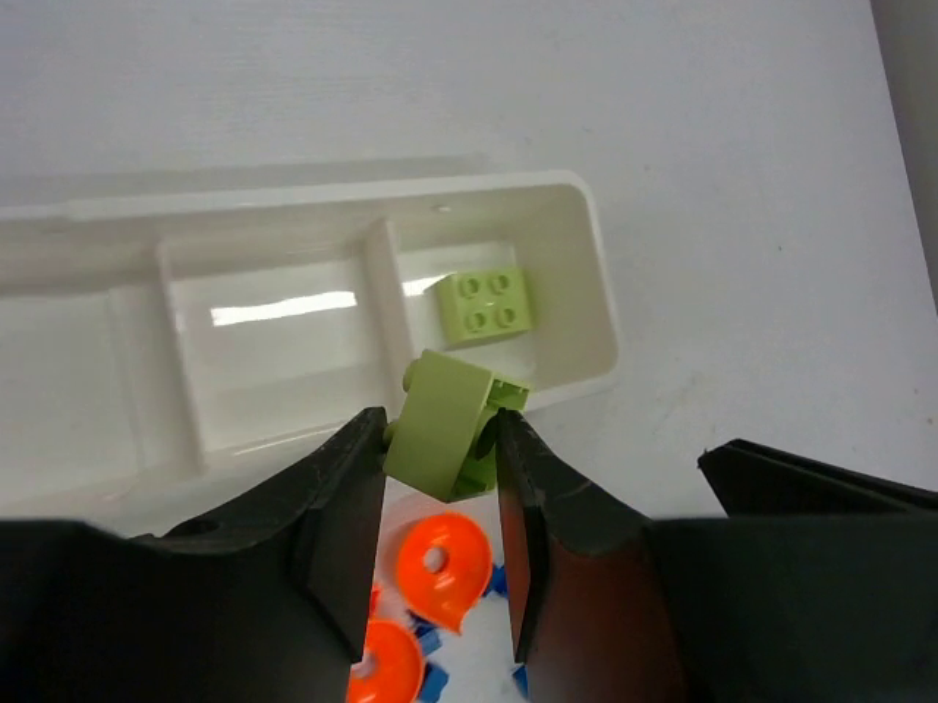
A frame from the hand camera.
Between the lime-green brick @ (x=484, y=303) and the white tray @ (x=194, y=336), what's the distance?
125 millimeters or so.
